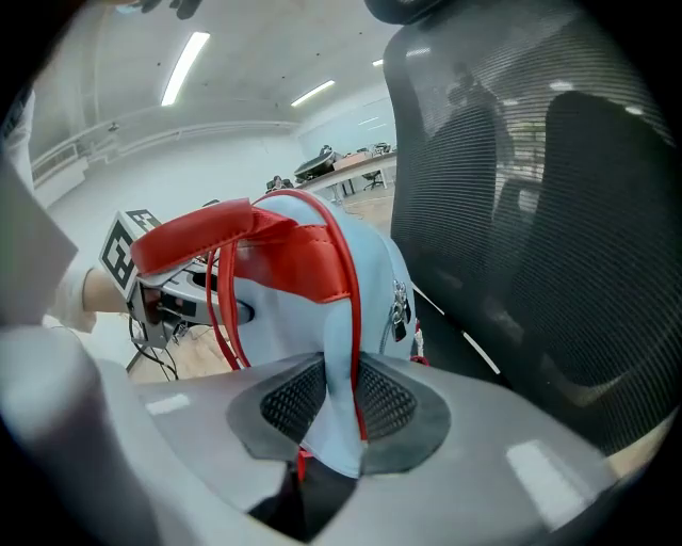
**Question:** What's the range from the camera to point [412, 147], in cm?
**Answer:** 22

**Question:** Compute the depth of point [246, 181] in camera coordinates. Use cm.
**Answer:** 361

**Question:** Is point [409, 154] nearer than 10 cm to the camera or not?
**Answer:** No.

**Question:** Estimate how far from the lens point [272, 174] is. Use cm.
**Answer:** 424

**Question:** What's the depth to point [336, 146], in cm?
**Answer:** 438

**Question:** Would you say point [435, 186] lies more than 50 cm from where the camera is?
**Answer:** No.

